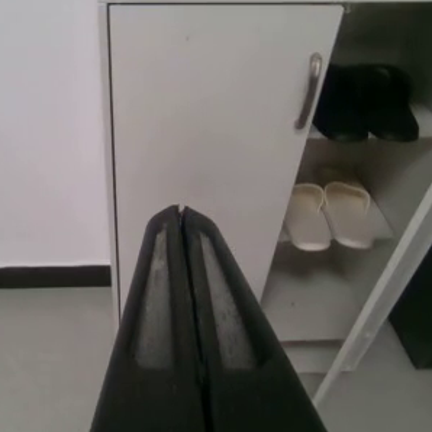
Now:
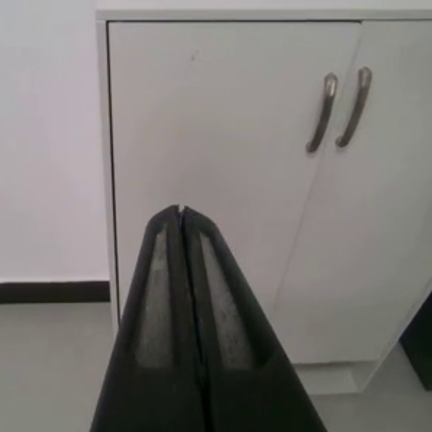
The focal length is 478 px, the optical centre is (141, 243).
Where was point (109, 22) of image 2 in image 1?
[110, 5]
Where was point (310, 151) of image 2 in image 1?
[298, 128]
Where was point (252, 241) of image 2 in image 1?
[245, 217]
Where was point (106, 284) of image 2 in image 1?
[107, 268]
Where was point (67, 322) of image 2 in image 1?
[69, 305]
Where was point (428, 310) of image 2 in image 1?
[417, 292]
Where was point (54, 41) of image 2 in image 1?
[57, 30]
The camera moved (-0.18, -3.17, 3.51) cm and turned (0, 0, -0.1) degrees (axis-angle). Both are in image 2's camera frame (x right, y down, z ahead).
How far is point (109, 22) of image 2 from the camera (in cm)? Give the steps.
Match in image 1: (110, 5)
Lens distortion: small
Without the rotation = (110, 5) rotated by (0, 0, 0.1) degrees = (110, 5)
Shift in y = 5 - 22 = -17 px
Pixels from centre = 5 - 243 = -238 px
Depth = (focal length * move down - pixels from centre * move ahead) / shift = (478 * (-3.17) - (-238) * 3.51) / (-17) = (-1515.26 - (-835.38)) / (-17) = -679.88 / (-17) = 40.0 cm
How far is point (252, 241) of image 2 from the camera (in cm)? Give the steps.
Match in image 1: (245, 217)
Lens distortion: small
Without the rotation = (245, 217) rotated by (0, 0, 0.1) degrees = (245, 217)
Shift in y = 217 - 241 = -24 px
Pixels from centre = 217 - 243 = -26 px
Depth = (focal length * move down - pixels from centre * move ahead) / shift = (478 * (-3.17) - (-26) * 3.51) / (-24) = (-1515.26 - (-91.26)) / (-24) = -1424 / (-24) = 59.3 cm
